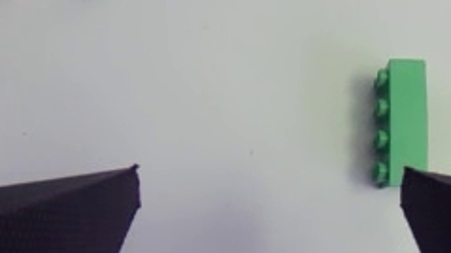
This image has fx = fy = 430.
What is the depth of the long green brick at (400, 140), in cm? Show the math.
Physical size ≈ 6.0 cm
Edges: (400, 59), (400, 184)
Size in pixels = 184 - 59 = 125 px
Depth = focal length · physical size / size in pixels = 430 · 6.0 / 125 = 20.6 cm
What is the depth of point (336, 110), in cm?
23.4
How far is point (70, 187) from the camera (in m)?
0.077
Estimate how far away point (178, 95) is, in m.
0.245
